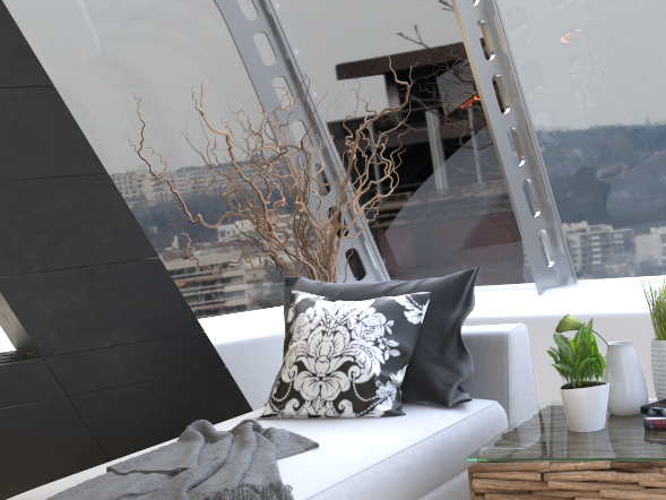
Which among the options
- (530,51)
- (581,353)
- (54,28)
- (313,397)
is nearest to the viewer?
(581,353)

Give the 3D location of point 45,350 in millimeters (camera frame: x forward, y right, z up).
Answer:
(4742, -1339, -465)

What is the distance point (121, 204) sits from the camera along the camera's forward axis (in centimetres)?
492

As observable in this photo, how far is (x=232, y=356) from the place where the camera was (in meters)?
5.78

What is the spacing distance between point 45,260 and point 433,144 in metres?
2.34

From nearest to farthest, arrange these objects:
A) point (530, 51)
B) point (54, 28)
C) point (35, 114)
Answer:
point (35, 114)
point (530, 51)
point (54, 28)

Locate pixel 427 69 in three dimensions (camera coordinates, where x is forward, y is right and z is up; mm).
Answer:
(5683, 543, 1031)

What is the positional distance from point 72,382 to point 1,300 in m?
0.51

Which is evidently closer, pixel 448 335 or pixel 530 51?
pixel 448 335

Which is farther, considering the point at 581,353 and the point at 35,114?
the point at 35,114

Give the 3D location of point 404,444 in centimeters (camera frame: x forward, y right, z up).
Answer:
(354, 25, -68)

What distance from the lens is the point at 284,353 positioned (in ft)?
14.0

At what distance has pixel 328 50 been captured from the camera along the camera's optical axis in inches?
240

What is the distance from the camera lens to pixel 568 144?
529 cm

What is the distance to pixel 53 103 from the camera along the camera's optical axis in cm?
479

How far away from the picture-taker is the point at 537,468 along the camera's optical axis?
3.08m

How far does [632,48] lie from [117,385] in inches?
118

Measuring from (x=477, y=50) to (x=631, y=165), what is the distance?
0.99m

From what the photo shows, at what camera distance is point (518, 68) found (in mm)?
5301

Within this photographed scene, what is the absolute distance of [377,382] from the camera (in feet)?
12.9

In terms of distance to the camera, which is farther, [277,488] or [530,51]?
[530,51]

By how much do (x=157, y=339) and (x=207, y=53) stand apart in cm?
201

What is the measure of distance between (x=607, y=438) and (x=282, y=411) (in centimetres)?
137
